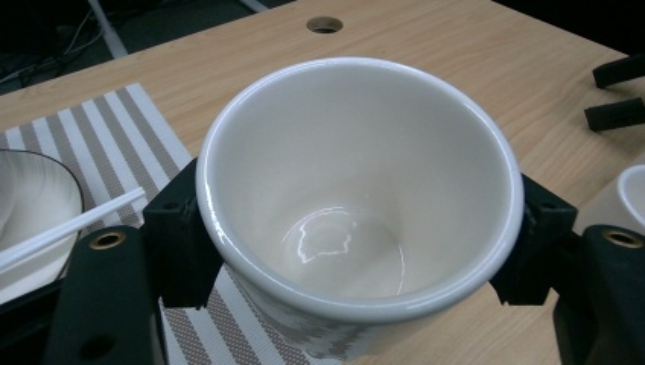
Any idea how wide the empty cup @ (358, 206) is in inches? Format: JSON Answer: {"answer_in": 2.8}
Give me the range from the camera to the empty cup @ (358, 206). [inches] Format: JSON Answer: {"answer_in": 5.1}
